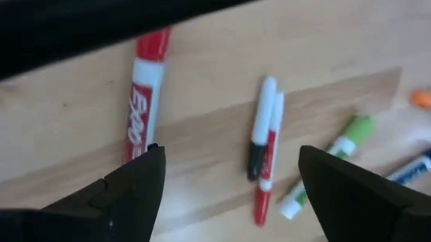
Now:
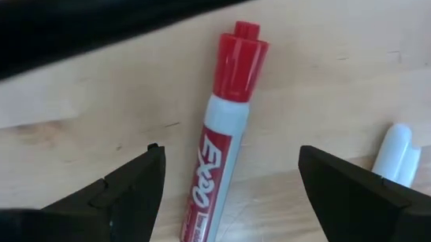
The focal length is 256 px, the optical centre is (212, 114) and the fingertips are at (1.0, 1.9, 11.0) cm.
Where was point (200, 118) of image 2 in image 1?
[129, 77]
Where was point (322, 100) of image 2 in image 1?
[215, 61]
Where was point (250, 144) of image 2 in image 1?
[168, 96]
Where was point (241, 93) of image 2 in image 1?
[156, 56]
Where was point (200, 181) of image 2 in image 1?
[133, 123]
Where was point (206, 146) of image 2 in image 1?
[135, 97]
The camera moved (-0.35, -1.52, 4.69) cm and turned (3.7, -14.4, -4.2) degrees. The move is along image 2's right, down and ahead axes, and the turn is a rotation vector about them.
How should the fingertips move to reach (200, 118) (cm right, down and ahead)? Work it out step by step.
Match in image 1: (129, 77)
Lens distortion: small
With the camera's turn undone = (129, 77) rotated by (-3.7, 14.4, 4.2) degrees = (199, 92)
Shift in y = 92 - 118 = -26 px
Pixels from centre = 92 - 114 = -22 px
Depth = (focal length × move down - pixels from centre × move ahead) / shift = (256 × (-1.52) - (-22) × 4.69) / (-26) = (-389.12 - (-103.18)) / (-26) = -285.94 / (-26) = 11.0 cm
Right of the camera = (x - centre x) × depth / focal length = (200 - 212) × 11.0 / 256 = -0.5 cm
Down from the camera = (y - centre y) × depth / focal length = (118 - 114) × 11.0 / 256 = 0.2 cm
From the fingertips = (right, down, depth) - fingertips = (-0.5, 0.2, 11.0) - (1.0, 1.9, 11.0) = (-1.5, -1.7, 0.0) cm
Between the fingers? maybe
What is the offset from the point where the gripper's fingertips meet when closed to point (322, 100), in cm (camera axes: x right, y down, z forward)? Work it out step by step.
Match in image 1: (215, 61)
Lens distortion: small
With the camera's turn undone = (215, 61) rotated by (-3.7, 14.4, 4.2) degrees = (284, 79)
Shift in x = 284 - 322 = -38 px
Pixels from centre = 284 - 212 = 72 px
Depth = (focal length × move right - pixels from centre × move ahead) / shift = (256 × (-0.35) - 72 × 4.69) / (-38) = (-89.6 - 337.68) / (-38) = -427.28 / (-38) = 11.2 cm
Right of the camera = (x - centre x) × depth / focal length = (322 - 212) × 11.2 / 256 = 4.8 cm
Down from the camera = (y - centre y) × depth / focal length = (100 - 114) × 11.2 / 256 = -0.6 cm
From the fingertips = (right, down, depth) - fingertips = (4.8, -0.6, 11.2) - (1.0, 1.9, 11.0) = (3.8, -2.5, 0.2) cm
Between the fingers? no
